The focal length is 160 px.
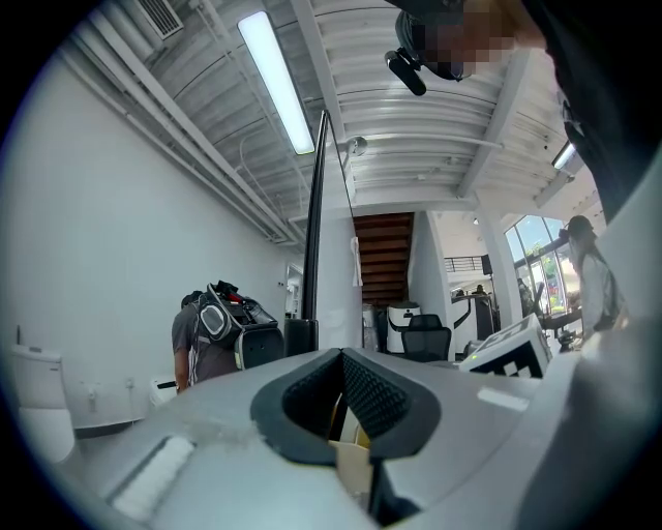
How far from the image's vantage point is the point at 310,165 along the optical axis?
175.4 cm

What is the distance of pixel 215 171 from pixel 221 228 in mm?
818

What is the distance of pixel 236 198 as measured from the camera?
1.894 metres

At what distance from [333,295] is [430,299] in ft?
7.803

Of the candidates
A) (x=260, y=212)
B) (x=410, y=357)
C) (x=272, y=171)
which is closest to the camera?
(x=410, y=357)

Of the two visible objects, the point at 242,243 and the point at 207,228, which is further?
the point at 242,243

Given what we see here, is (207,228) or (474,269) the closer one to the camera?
(207,228)

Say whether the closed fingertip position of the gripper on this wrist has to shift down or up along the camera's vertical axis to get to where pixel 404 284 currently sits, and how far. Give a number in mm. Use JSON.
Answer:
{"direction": "down", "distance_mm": 334}

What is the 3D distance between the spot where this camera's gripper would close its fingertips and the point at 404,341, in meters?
1.726

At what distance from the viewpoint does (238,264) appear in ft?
7.249

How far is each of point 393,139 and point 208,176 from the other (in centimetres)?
220.7

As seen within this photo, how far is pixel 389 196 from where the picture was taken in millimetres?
2016

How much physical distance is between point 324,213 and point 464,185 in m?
2.643

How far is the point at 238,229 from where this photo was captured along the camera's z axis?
222.8 cm

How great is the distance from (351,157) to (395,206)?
3.053 ft

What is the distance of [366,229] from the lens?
2689mm

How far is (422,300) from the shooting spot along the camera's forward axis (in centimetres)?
246.7

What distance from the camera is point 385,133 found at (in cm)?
131.5

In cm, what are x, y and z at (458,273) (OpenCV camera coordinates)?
(513.2, 27.5, 544.1)

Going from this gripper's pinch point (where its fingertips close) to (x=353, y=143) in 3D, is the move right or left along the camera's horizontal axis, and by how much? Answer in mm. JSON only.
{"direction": "right", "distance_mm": 160}

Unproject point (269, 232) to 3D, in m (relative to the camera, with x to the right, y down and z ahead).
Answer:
(-1.236, -0.663, 2.803)

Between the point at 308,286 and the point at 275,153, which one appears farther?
the point at 275,153

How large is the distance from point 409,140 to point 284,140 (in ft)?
4.437

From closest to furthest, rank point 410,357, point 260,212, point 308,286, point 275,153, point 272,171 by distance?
1. point 308,286
2. point 410,357
3. point 275,153
4. point 272,171
5. point 260,212

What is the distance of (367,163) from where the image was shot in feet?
5.608

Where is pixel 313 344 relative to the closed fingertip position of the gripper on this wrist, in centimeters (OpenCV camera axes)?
(-2.9, 2.6, 3.9)

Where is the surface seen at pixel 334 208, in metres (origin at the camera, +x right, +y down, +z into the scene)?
(0.001, -0.140, 0.359)
